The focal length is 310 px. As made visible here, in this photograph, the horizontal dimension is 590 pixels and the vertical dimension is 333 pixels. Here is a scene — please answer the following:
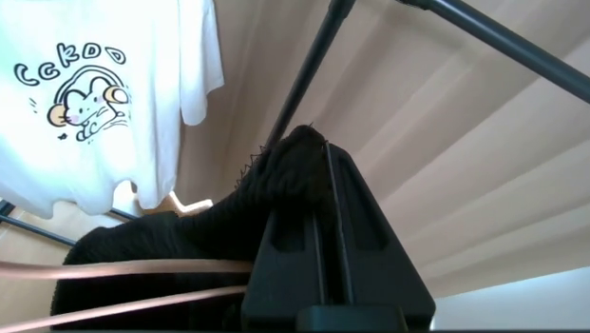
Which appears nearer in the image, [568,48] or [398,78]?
[568,48]

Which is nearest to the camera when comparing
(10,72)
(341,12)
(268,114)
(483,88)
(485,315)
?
(341,12)

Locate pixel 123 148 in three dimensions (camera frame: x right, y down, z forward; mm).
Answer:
(-424, -44, 756)

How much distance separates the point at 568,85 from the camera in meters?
0.32

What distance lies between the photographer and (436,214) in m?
0.91

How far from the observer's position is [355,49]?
61.0cm

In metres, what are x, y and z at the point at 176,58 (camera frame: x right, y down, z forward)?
(-0.221, -0.201, 0.569)

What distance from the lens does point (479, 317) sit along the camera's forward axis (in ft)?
3.77

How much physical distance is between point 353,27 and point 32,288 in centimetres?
125.3

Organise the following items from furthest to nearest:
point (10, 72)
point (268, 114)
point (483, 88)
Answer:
point (268, 114)
point (483, 88)
point (10, 72)

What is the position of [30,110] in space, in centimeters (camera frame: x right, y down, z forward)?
(-45.6, -9.6, 52.3)

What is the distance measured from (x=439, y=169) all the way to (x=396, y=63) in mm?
306

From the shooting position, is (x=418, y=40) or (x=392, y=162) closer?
(x=418, y=40)

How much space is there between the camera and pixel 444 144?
0.69m

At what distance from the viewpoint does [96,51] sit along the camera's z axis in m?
0.51

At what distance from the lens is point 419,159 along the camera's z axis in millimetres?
751

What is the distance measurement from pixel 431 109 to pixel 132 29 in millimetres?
581

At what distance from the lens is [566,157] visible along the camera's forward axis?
0.63 metres

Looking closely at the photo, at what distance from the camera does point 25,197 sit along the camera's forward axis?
722 millimetres

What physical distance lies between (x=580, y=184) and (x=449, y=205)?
27.9cm

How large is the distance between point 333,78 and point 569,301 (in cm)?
95.2

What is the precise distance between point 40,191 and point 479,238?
123.1 centimetres

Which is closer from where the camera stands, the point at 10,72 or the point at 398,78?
the point at 10,72
